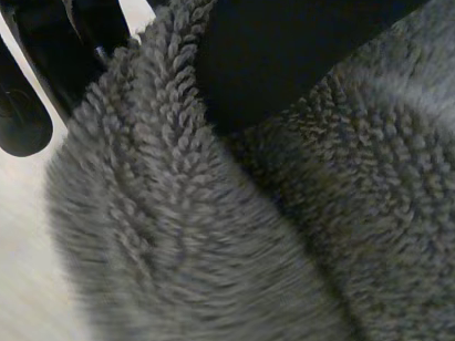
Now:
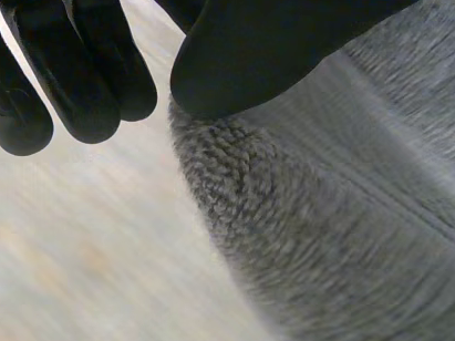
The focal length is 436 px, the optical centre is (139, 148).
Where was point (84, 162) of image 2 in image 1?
[27, 261]
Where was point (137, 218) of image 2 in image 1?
[74, 324]
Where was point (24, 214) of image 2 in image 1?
out of view
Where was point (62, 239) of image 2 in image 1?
out of view
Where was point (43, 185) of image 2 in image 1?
out of view
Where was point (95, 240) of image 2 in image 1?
out of view
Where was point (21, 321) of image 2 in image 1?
out of view
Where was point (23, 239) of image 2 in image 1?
out of view
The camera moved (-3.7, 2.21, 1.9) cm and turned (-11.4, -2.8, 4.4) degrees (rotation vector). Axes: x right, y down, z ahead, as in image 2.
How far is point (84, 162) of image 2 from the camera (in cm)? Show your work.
In image 1: (27, 261)
Lens distortion: small
Without the rotation = (27, 261) rotated by (11.4, 2.8, -4.4) degrees = (58, 178)
Disparity in x = 58 - 84 = -26 px
Pixels from centre = 58 - 139 = -81 px
Depth = (focal length · move right - pixels from centre · move ahead) / disparity = (436 · (-3.7) - (-81) · 1.9) / (-26) = (-1613.2 - (-153.9)) / (-26) = -1459.3 / (-26) = 56.1 cm
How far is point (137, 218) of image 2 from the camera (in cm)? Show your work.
In image 1: (74, 324)
Lens distortion: small
Without the rotation = (74, 324) rotated by (11.4, 2.8, -4.4) degrees = (108, 232)
Disparity in x = 108 - 137 = -29 px
Pixels from centre = 108 - 139 = -31 px
Depth = (focal length · move right - pixels from centre · move ahead) / disparity = (436 · (-3.7) - (-31) · 1.9) / (-29) = (-1613.2 - (-58.9)) / (-29) = -1554.3 / (-29) = 53.6 cm
